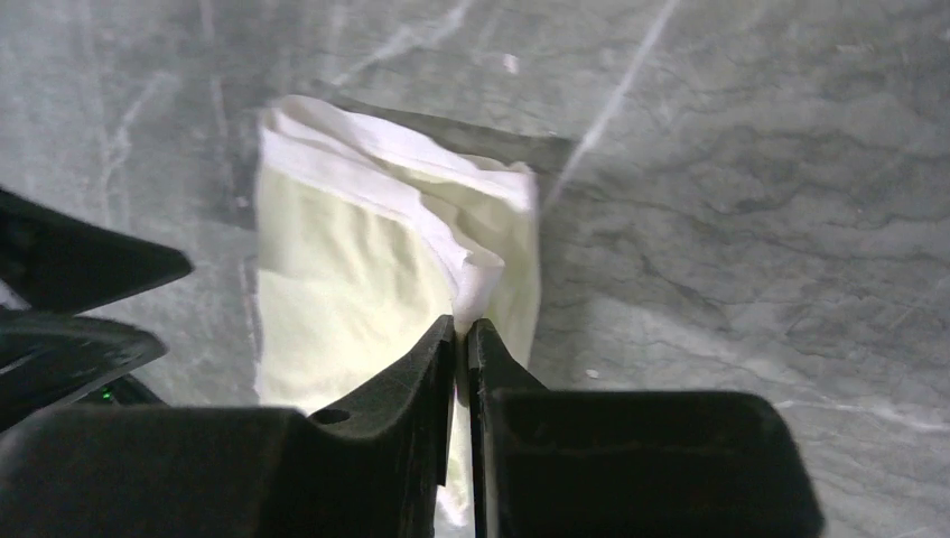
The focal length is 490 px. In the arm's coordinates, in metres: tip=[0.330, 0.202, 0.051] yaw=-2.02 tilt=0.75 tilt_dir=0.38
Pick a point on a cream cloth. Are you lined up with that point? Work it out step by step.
Cream cloth: at (397, 221)
Where the gripper would land, going straight down: (504, 300)
Gap right in the image ≈ -0.049 m
Gap up in the image ≈ 0.019 m
Image right, in the arm's axes = (cos(yaw), sin(yaw)) = (cos(-2.02), sin(-2.02)) = (-0.434, -0.901)
Image up, in the arm's axes = (-sin(yaw), cos(yaw)) = (0.901, -0.434)
Move = gap right * image right + gap up * image up = -0.049 * (-0.434, -0.901) + 0.019 * (0.901, -0.434) = (0.038, 0.036) m
Goal = tip + move = (0.330, 0.202) + (0.038, 0.036) = (0.368, 0.238) m
Distance to move = sqrt(0.038^2 + 0.036^2) = 0.052 m
Lined up (within 0.02 m)? 0.052 >= 0.02, so no
